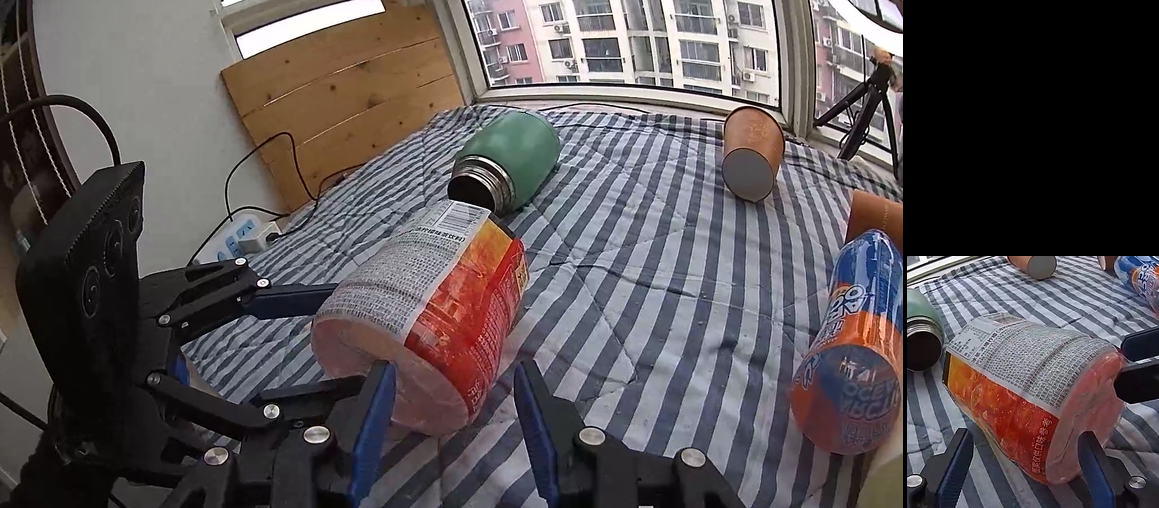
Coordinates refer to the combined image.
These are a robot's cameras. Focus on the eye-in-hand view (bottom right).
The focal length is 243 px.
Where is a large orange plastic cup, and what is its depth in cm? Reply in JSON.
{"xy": [1025, 385], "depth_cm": 10.8}
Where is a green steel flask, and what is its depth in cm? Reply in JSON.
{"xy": [910, 330], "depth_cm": 21.8}
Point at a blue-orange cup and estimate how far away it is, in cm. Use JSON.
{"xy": [1154, 281], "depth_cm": 23.6}
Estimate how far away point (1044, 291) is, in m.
0.351
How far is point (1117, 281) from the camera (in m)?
0.355
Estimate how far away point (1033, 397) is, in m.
0.103
